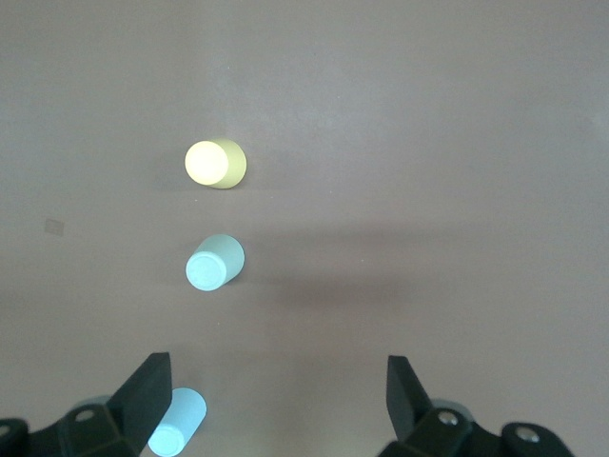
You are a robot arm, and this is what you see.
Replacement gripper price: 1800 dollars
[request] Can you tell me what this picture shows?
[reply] It looks down past a black two-fingered gripper at three pastel cup-like objects lined up on a plain greyish surface.
[request] Between the surface at (528, 102) and the surface at (243, 36), how far is it? Measure in cm. Just the number.
[reply] 42.4
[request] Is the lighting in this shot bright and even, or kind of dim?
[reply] The lighting is soft and somewhat dim, with faint shadows and a dull grey cast.
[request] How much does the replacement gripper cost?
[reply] 1800 dollars
[request] How far into the scene is the surface at (532, 30), counting from the camera? Measure in cm. Just the number.
[reply] 51.4
[request] Measure the surface at (532, 30) to the yellow cup at (216, 165), straight line. Measure in cm. Just the number.
[reply] 47.9
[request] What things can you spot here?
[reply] I can see a pale yellow cup, two light blue cups, black gripper fingers and a plain greyish surface.
[request] The surface at (416, 294) or the yellow cup at (216, 165), which one's closer?
[reply] yellow cup at (216, 165)
